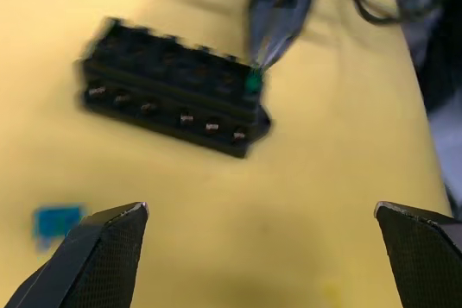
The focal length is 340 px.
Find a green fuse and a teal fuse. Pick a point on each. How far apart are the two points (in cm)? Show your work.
Green fuse: pixel (254, 80), depth ≈ 17.5 cm
Teal fuse: pixel (56, 220), depth ≈ 14.5 cm
Difference across the image ≈ 11.0 cm
Depth difference = 17.5 - 14.5 = 3.0 cm
Distance = sqrt(difference across the image^2 + depth difference^2) = sqrt(11.0^2 + 3.0^2) = 11.4 cm
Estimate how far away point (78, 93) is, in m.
0.193
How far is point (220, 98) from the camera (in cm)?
16.9
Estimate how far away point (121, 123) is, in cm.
18.8
